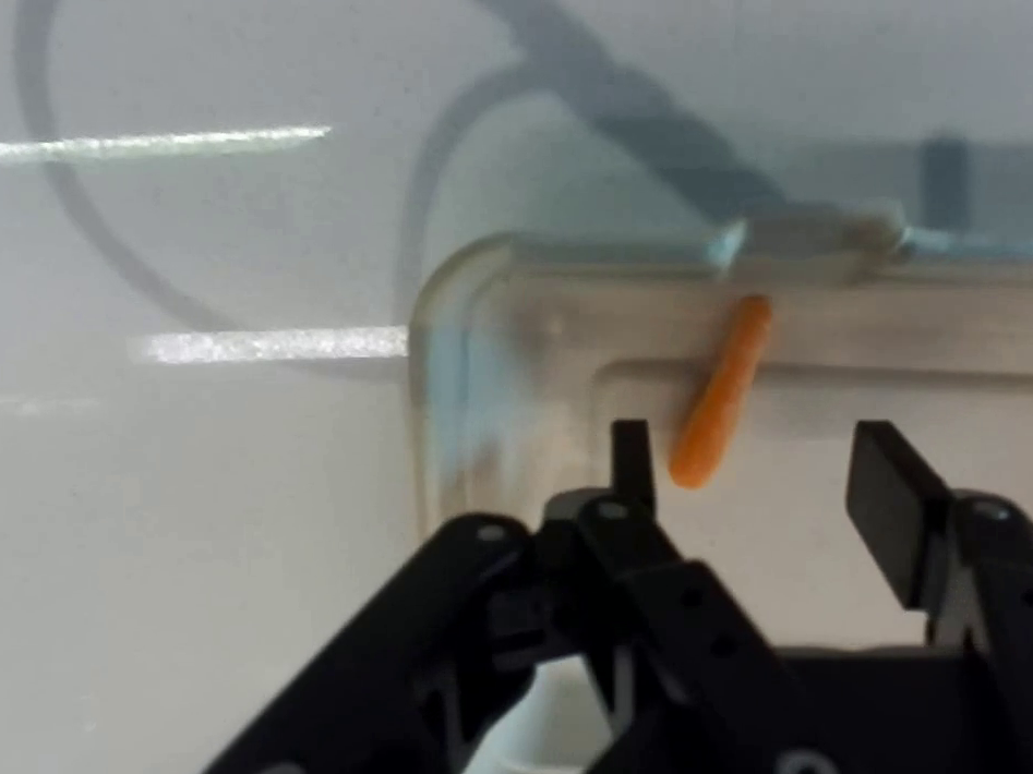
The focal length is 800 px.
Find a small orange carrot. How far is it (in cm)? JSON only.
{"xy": [721, 391], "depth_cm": 17.6}
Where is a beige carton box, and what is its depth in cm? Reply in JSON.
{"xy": [1000, 470], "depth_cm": 18.9}
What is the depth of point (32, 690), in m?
0.233
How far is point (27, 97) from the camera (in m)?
0.162
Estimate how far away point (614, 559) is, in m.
0.111
